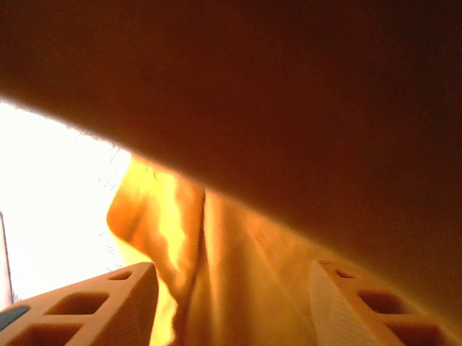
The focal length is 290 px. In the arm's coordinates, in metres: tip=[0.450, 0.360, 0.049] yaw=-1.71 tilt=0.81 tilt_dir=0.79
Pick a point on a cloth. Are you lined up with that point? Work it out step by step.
Cloth: pixel (233, 267)
Going straight down, the gripper lands at: (281, 254)
Offset right in the image: about -0.024 m
Offset up in the image: about -0.009 m
Image right, in the arm's axes = (cos(yaw), sin(yaw)) = (cos(-1.71), sin(-1.71)) = (-0.139, -0.990)
Image up, in the arm's axes = (-sin(yaw), cos(yaw)) = (0.990, -0.139)
Move = offset right * image right + offset up * image up = -0.024 * (-0.139, -0.990) + (-0.009) * (0.990, -0.139) = (-0.006, 0.025) m
Target = tip + move = (0.450, 0.360) + (-0.006, 0.025) = (0.444, 0.385) m
Distance to move = sqrt((-0.006)^2 + 0.025^2) = 0.026 m
Lined up (within 0.02 m)? 0.026 >= 0.02, so no
